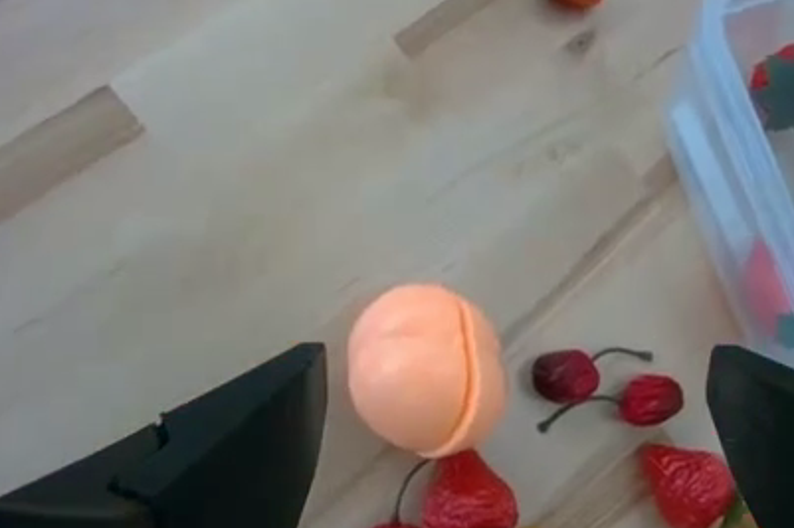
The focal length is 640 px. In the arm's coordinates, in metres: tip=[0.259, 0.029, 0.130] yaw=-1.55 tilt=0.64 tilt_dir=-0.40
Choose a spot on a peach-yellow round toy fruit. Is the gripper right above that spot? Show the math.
Peach-yellow round toy fruit: at (424, 349)
Spot straight below the gripper: (413, 385)
Error right in the picture ≈ 0.003 m
Error up in the picture ≈ 0.011 m
Picture right, in the arm's axes = (cos(yaw), sin(yaw)) = (cos(-1.55), sin(-1.55)) = (0.021, -1.000)
Picture up, in the arm's axes = (-sin(yaw), cos(yaw)) = (1.000, 0.021)
Move = error right × picture right + error up × picture up = 0.003 × (0.021, -1.000) + 0.011 × (1.000, 0.021) = (0.011, -0.003) m
New position = tip + move = (0.259, 0.029) + (0.011, -0.003) = (0.270, 0.026) m
Distance to move = √(0.011² + (-0.003)²) = 0.011 m
Lined up (within 0.02 m)? 0.011 < 0.02, so yes
